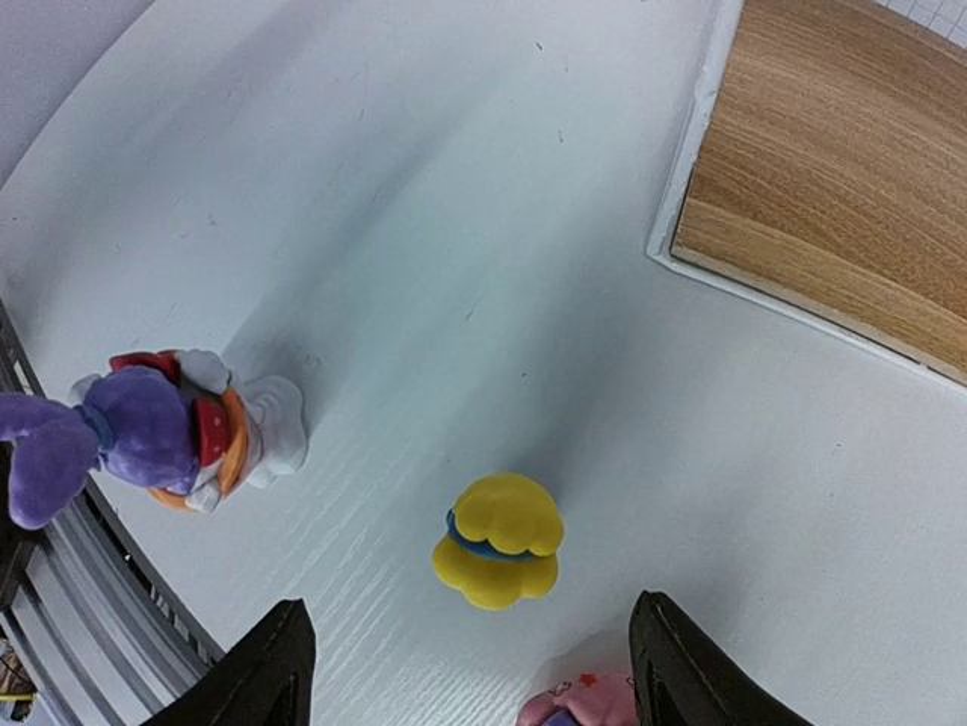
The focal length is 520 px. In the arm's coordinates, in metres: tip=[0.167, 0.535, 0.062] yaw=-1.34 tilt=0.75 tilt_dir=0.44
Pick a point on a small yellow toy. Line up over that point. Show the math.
Small yellow toy: at (494, 555)
Spot straight below the gripper: (483, 612)
Gap right in the picture ≈ 0.004 m
Gap up in the picture ≈ 0.013 m
Picture right, in the arm's axes = (cos(yaw), sin(yaw)) = (cos(-1.34), sin(-1.34)) = (0.229, -0.973)
Picture up, in the arm's axes = (-sin(yaw), cos(yaw)) = (0.973, 0.229)
Move = gap right × picture right + gap up × picture up = 0.004 × (0.229, -0.973) + 0.013 × (0.973, 0.229) = (0.014, -0.001) m
Goal = tip + move = (0.167, 0.535) + (0.014, -0.001) = (0.181, 0.534) m
Length of the move = √(0.014² + (-0.001)²) = 0.014 m
Lined up already (within 0.02 m)? 0.014 < 0.02, so yes
